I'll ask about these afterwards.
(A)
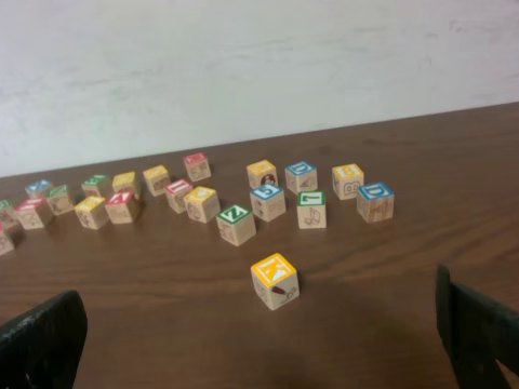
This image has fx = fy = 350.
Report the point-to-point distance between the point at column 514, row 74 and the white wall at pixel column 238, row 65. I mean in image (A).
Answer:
approximately 46.0 cm
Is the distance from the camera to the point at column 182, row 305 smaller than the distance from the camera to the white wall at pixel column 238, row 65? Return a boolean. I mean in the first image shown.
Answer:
true
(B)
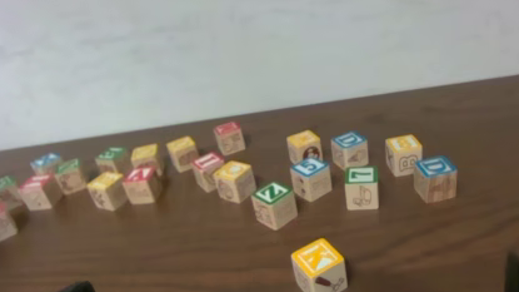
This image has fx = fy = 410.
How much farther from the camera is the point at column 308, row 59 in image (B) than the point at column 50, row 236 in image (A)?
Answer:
13.8 cm
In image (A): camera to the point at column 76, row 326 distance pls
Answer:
approximately 8.8 cm
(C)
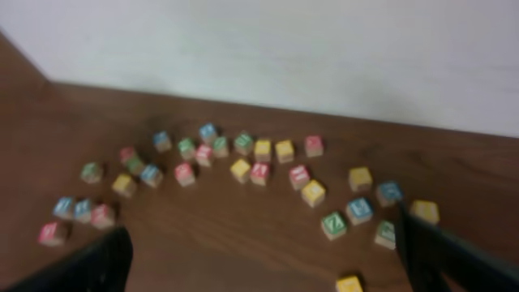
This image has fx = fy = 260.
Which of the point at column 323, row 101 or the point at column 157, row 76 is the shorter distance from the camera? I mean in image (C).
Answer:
the point at column 323, row 101
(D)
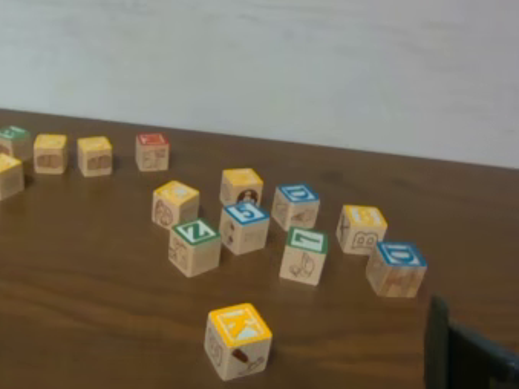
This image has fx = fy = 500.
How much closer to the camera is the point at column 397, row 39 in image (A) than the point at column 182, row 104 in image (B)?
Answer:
8.9 cm
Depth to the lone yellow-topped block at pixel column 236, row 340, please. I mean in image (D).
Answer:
approximately 29.2 cm
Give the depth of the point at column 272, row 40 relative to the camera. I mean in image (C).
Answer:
approximately 50.3 cm
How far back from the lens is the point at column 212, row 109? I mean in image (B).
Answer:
approximately 63.7 cm
